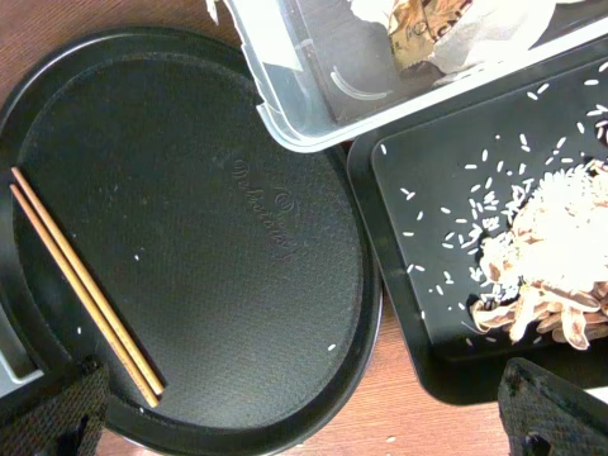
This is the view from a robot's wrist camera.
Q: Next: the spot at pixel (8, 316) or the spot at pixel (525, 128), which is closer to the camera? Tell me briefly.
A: The spot at pixel (525, 128) is closest.
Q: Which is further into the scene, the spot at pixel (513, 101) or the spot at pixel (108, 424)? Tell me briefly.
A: Probably the spot at pixel (108, 424).
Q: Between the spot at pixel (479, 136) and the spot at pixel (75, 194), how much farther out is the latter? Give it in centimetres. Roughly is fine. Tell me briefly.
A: That's about 10 centimeters.
